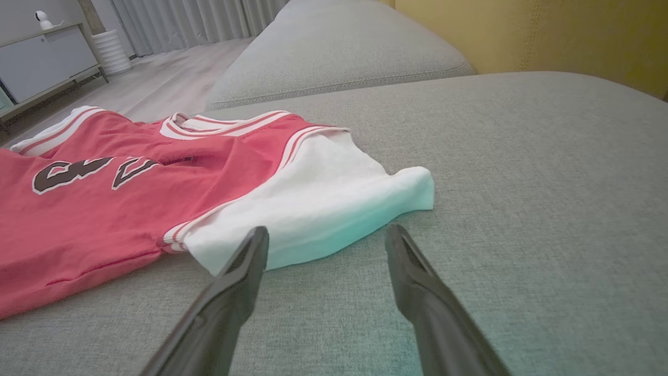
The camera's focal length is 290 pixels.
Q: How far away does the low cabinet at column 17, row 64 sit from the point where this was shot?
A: 173.3 cm
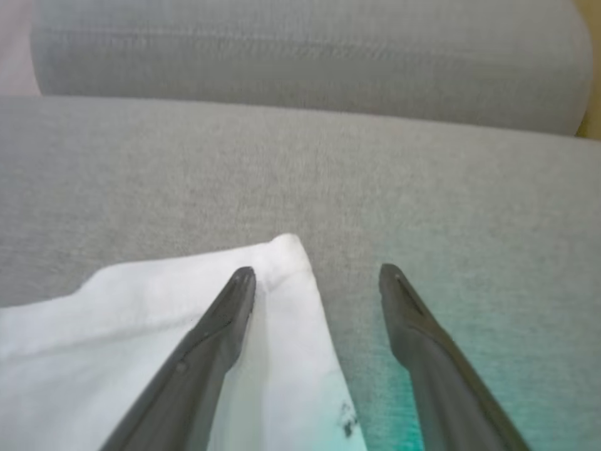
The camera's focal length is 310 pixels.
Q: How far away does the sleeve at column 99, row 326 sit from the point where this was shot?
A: 10.0 cm
